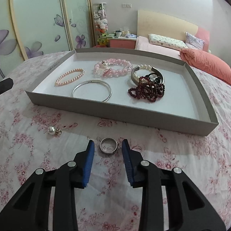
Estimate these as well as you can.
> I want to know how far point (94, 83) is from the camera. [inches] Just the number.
8.0
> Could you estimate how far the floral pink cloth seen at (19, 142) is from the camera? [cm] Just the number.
12.3
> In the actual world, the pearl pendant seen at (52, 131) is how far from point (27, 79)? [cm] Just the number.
25.5
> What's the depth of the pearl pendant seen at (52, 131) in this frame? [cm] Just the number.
13.2
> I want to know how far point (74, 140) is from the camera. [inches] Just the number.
5.2
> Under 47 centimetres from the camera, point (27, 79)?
Yes
